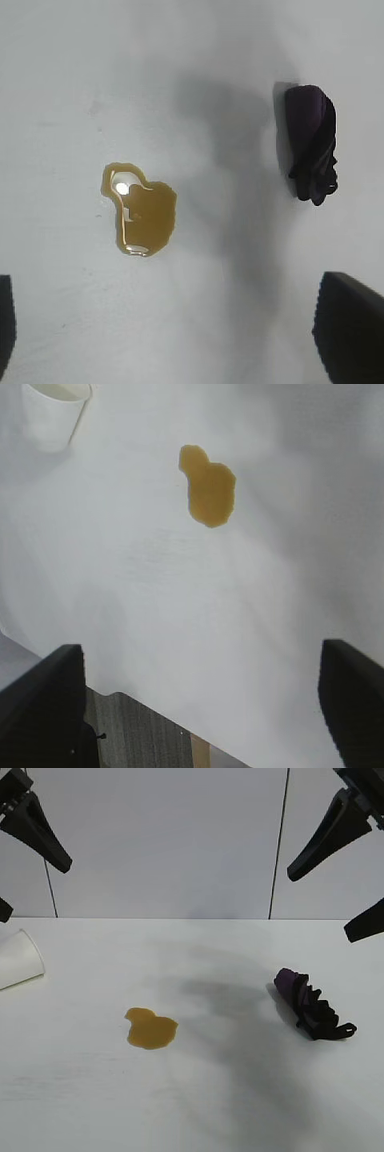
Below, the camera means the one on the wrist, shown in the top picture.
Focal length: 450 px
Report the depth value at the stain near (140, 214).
About 33.3 cm
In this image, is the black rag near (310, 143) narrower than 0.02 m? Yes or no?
No
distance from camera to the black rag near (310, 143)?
About 40.1 cm
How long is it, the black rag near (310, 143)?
About 10.6 cm
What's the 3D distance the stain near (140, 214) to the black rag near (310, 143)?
About 17.2 cm
